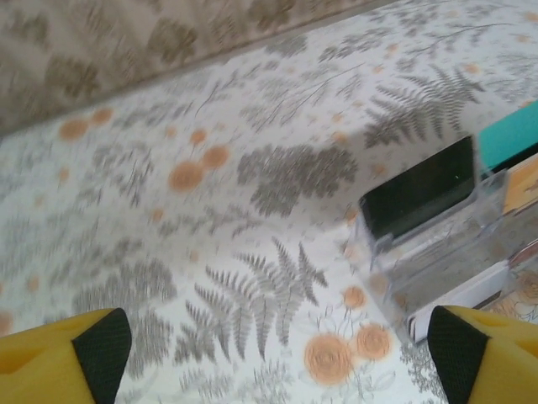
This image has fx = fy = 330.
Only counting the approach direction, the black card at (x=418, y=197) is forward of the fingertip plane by five inches.
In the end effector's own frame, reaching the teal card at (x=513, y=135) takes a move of seven inches to the right, one inch up and six inches forward.
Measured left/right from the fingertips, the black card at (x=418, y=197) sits four inches to the right.
